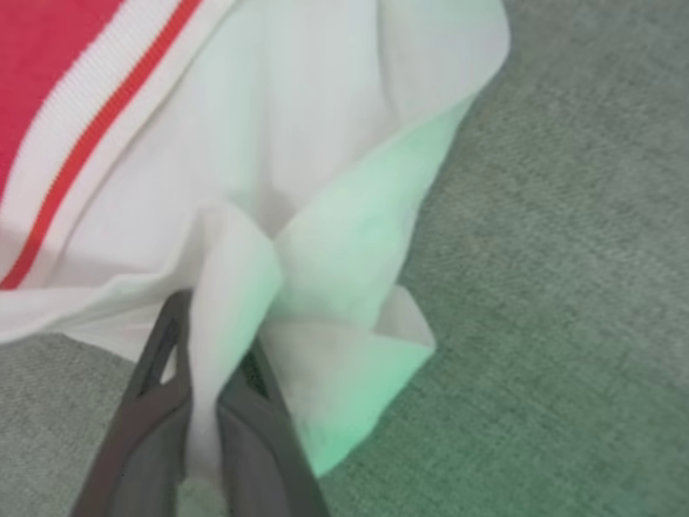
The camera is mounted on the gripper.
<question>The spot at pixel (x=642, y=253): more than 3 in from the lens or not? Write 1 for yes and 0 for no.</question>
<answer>1</answer>
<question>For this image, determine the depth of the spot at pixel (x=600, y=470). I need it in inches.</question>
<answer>4.7 in.</answer>
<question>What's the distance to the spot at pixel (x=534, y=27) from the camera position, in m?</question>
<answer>0.112 m.</answer>
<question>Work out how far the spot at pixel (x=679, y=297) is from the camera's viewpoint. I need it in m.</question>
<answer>0.117 m.</answer>
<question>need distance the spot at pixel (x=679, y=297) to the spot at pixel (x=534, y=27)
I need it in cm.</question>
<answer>5.3 cm.</answer>
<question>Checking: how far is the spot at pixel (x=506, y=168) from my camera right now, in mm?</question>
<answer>113 mm.</answer>
